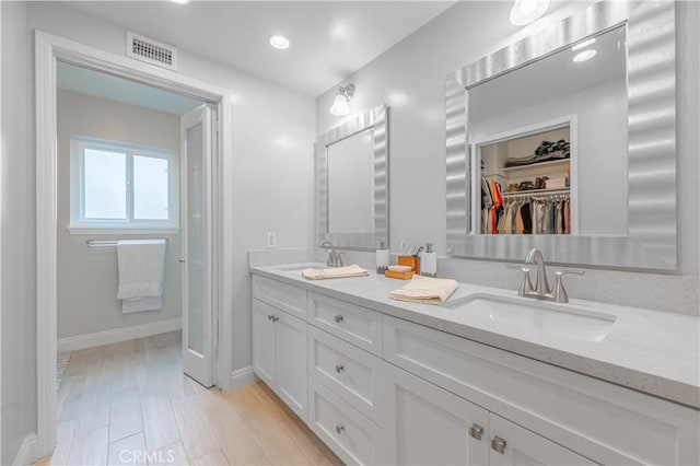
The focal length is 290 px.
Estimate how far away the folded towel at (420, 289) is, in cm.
112.0
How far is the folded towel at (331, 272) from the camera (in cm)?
166.5
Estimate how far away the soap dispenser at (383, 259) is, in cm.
177.7
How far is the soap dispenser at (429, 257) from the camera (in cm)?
153.6
